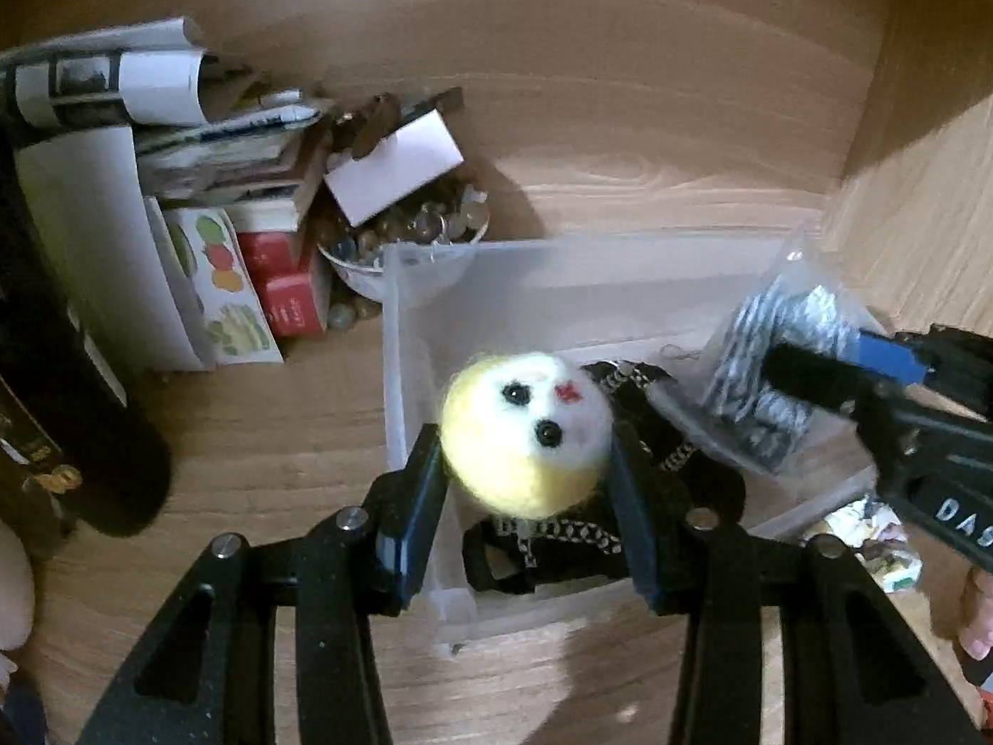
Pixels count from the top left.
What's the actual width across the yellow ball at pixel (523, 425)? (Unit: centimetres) ~4.4 centimetres.
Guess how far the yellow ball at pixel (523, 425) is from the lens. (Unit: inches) ~4.1 inches.
